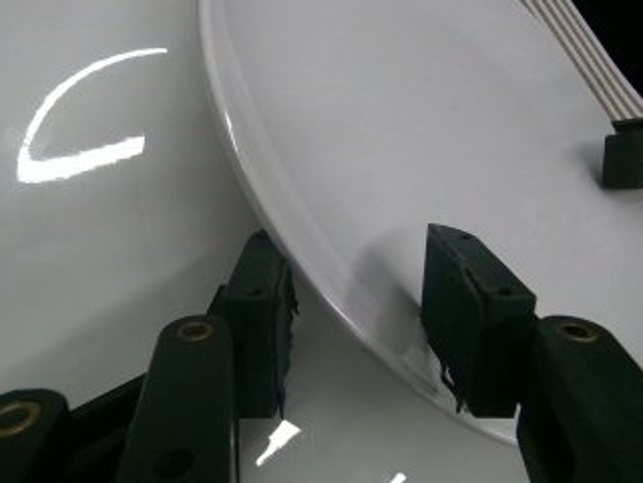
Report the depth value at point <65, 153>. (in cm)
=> about 10.6 centimetres
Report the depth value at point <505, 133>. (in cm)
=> about 17.2 centimetres
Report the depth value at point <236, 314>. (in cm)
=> about 7.0 centimetres
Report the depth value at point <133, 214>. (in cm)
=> about 11.0 centimetres
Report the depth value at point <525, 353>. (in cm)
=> about 6.9 centimetres
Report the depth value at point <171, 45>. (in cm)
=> about 13.2 centimetres
